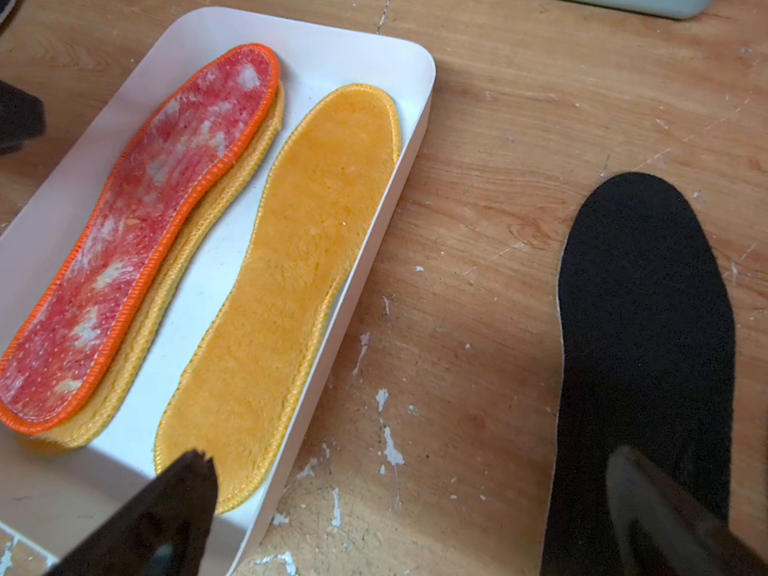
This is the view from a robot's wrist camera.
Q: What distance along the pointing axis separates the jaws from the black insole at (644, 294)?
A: 4.4 inches
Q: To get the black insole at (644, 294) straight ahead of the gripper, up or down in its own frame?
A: down
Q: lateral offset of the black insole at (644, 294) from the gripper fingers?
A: right by 4.6 inches
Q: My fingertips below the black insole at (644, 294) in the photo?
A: yes
